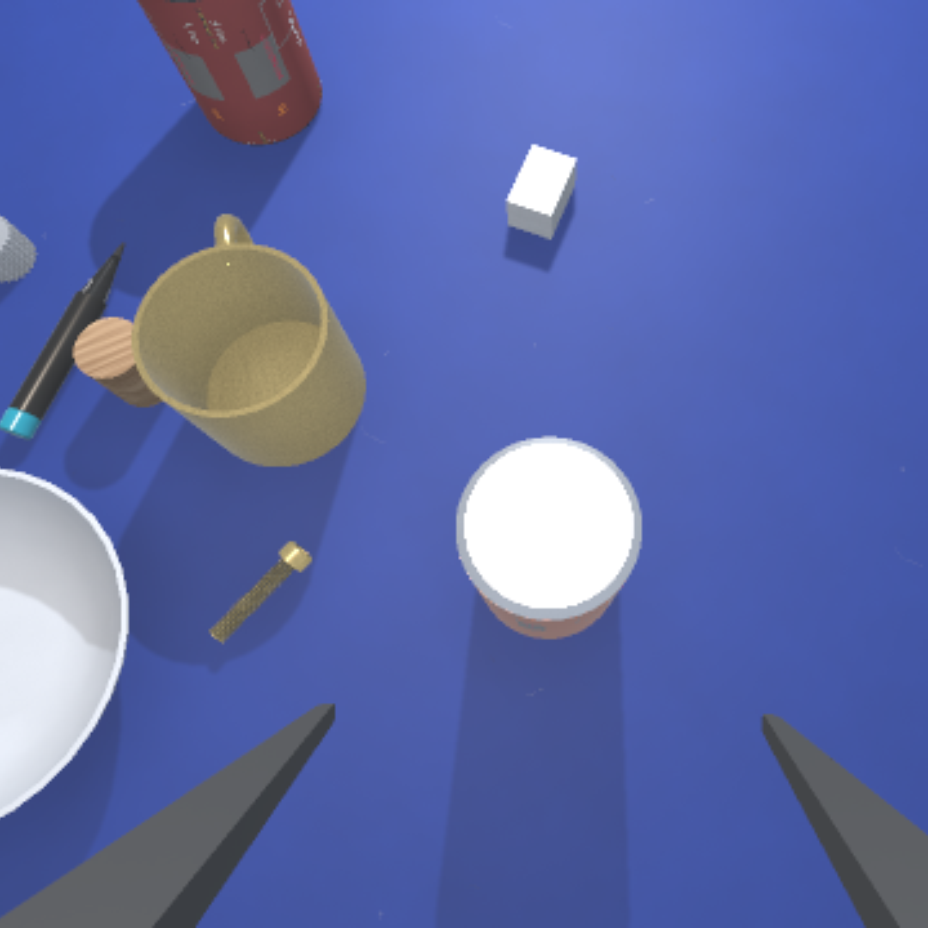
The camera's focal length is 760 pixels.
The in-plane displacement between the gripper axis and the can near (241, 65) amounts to 17.5 cm to the left and 24.2 cm up.
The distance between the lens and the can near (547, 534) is 29.5 cm.
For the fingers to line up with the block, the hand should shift 1.2 cm to the left.
